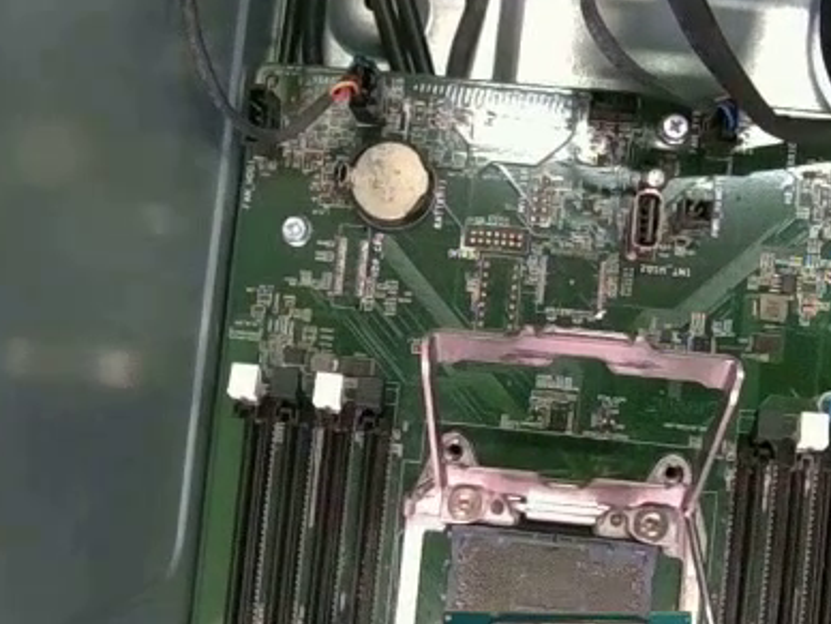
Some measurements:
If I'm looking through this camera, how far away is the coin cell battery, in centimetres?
21.7 centimeters

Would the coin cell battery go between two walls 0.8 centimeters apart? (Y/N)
N

